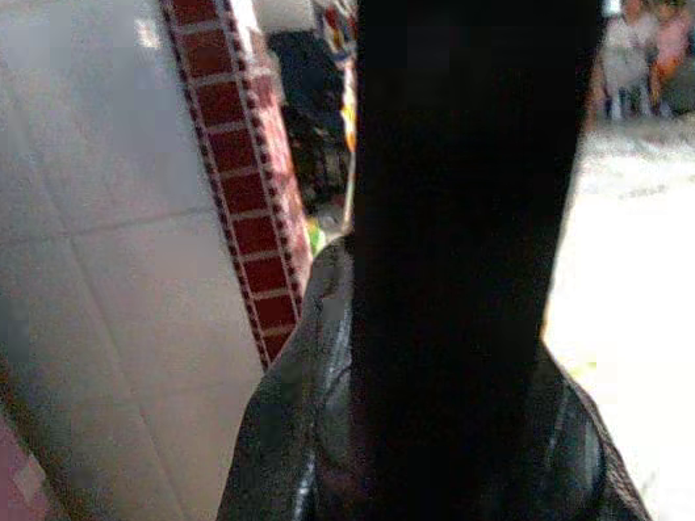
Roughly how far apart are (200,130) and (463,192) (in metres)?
0.568

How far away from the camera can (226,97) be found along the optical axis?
561 mm

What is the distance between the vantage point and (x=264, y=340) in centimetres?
66.9

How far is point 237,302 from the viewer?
2.155 ft

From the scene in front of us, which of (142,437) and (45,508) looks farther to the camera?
(142,437)

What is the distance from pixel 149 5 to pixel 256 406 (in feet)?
1.858

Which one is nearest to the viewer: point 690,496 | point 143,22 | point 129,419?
point 143,22

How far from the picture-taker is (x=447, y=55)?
0.047 m

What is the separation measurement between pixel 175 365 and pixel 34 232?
0.753 feet

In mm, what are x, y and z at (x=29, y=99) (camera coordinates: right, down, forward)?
(-335, -171, 575)

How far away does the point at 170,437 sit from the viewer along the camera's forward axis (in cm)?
74.8

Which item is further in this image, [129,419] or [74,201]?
[129,419]

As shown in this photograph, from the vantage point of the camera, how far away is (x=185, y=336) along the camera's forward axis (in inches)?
26.87

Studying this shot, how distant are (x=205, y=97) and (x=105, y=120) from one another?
0.114m

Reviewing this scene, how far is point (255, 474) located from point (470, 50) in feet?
0.161

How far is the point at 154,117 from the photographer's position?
57.6 centimetres

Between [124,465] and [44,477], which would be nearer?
[44,477]

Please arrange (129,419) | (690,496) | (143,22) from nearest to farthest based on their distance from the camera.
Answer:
(143,22) → (129,419) → (690,496)

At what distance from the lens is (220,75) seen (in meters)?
0.553

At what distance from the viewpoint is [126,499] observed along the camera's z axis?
0.794 metres

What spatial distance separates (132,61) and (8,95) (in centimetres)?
14.1

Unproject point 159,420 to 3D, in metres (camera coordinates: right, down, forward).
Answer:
(-0.255, 0.217, 0.738)

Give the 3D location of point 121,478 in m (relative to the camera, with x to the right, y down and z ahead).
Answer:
(-0.323, 0.312, 0.780)
